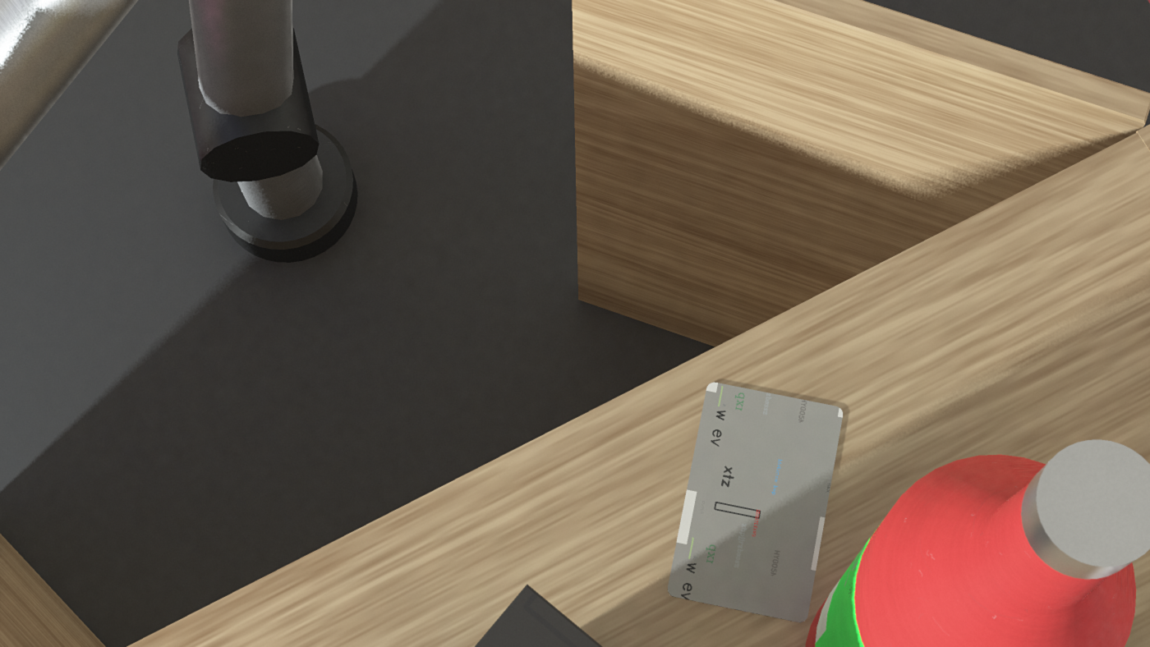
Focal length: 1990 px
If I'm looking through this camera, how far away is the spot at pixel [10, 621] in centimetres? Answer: approx. 95.4 cm
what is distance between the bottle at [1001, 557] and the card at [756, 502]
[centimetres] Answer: approx. 26.7 cm
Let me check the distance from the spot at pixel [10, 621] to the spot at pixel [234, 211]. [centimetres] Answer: approx. 42.1 cm
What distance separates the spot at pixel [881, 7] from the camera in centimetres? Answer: approx. 82.7 cm
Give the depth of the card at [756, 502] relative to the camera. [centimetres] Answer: approx. 76.7 cm
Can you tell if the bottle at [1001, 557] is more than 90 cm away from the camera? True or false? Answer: false
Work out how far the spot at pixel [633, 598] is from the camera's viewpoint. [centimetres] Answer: approx. 75.7 cm
